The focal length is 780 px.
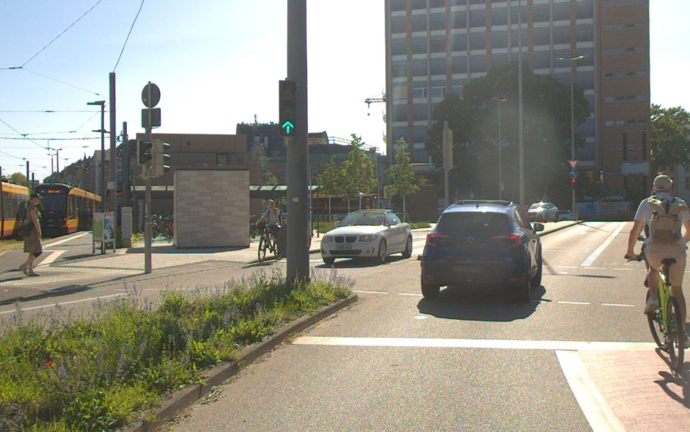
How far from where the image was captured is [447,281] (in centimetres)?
1211

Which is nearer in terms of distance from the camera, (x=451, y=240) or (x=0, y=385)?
(x=0, y=385)

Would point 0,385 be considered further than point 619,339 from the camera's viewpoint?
No

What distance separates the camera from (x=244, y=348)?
787 centimetres

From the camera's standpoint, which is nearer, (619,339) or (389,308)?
(619,339)

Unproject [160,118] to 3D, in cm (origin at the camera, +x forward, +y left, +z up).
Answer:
(2004, 466, 234)

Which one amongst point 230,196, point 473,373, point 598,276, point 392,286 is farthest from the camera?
point 230,196

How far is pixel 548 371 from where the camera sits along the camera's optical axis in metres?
7.36

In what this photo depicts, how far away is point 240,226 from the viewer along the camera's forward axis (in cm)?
3025

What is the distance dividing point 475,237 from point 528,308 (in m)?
1.31

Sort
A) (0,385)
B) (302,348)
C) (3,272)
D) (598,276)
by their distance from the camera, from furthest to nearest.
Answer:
(3,272) → (598,276) → (302,348) → (0,385)

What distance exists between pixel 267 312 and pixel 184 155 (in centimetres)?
5896

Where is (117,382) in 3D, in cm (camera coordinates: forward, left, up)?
(542, 154, -107)

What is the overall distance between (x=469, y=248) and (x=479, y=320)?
176cm

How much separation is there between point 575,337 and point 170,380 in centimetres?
506

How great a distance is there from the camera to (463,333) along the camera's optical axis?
370 inches

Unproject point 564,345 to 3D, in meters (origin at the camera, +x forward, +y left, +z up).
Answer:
(8.70, -2.46, -1.39)

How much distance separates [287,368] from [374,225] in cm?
1442

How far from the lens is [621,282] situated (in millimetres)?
15542

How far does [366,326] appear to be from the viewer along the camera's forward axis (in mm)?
9912

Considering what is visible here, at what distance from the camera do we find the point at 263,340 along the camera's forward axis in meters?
8.33

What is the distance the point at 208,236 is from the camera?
29935 mm

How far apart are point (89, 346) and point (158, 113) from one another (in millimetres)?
13255
